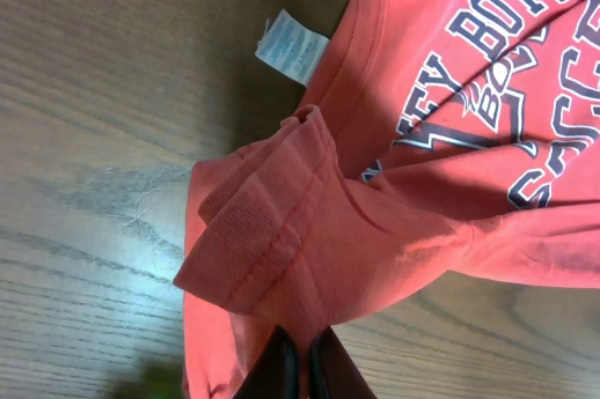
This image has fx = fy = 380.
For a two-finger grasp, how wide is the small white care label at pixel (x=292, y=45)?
0.036 m
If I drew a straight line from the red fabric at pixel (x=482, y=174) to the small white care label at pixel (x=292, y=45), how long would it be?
0.157 m
